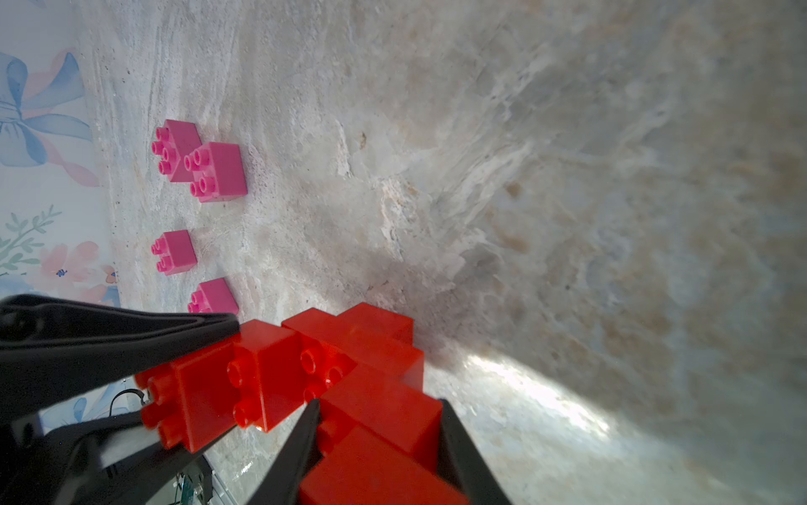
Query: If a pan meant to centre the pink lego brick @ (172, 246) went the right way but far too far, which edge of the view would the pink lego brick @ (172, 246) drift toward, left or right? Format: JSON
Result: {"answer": "right"}
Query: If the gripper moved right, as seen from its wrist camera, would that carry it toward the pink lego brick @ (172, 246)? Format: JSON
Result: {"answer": "no"}
